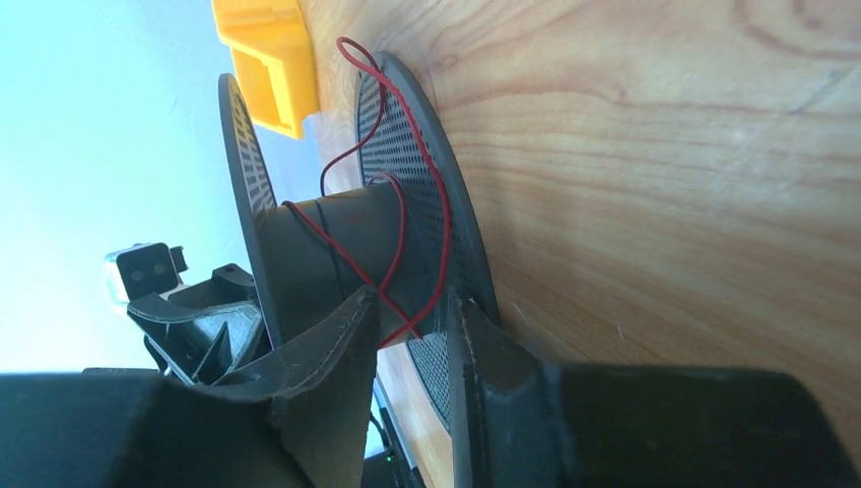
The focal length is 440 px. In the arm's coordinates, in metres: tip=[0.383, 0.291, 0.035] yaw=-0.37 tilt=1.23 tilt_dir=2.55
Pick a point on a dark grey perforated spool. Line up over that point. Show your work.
Dark grey perforated spool: at (390, 155)
Where the gripper would land: (468, 278)
Offset right in the image ≈ -0.077 m
Offset up in the image ≈ 0.013 m
Image right, in the arm's axes = (cos(yaw), sin(yaw)) = (cos(-0.37), sin(-0.37)) = (0.932, -0.362)
Image up, in the arm's axes = (-sin(yaw), cos(yaw)) = (0.362, 0.932)
Move = offset right * image right + offset up * image up = -0.077 * (0.932, -0.362) + 0.013 * (0.362, 0.932) = (-0.067, 0.040) m
Goal = tip + move = (0.383, 0.291) + (-0.067, 0.040) = (0.316, 0.331) m
Length of the move = sqrt((-0.067)^2 + 0.040^2) = 0.078 m
Already lined up (within 0.02 m)? 0.078 >= 0.02, so no
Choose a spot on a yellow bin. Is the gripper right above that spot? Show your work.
Yellow bin: at (258, 24)
Where the gripper would land: (468, 278)
Offset right in the image ≈ -0.357 m
Offset up in the image ≈ 0.021 m
Image right, in the arm's axes = (cos(yaw), sin(yaw)) = (cos(-0.37), sin(-0.37)) = (0.932, -0.362)
Image up, in the arm's axes = (-sin(yaw), cos(yaw)) = (0.362, 0.932)
Move = offset right * image right + offset up * image up = -0.357 * (0.932, -0.362) + 0.021 * (0.362, 0.932) = (-0.325, 0.149) m
Goal = tip + move = (0.383, 0.291) + (-0.325, 0.149) = (0.058, 0.440) m
Length of the move = sqrt((-0.325)^2 + 0.149^2) = 0.358 m
Lined up (within 0.02 m)? 0.358 >= 0.02, so no
